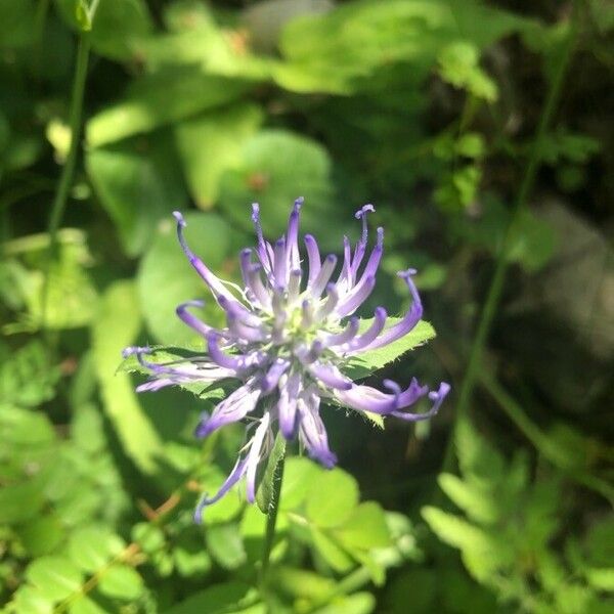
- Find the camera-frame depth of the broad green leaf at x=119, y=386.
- 22.0 cm
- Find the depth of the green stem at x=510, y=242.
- 22.7 cm
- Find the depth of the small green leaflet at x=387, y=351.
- 14.5 cm
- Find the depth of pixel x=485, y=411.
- 26.0 cm
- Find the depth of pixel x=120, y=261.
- 24.4 cm
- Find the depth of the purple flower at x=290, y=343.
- 14.0 cm
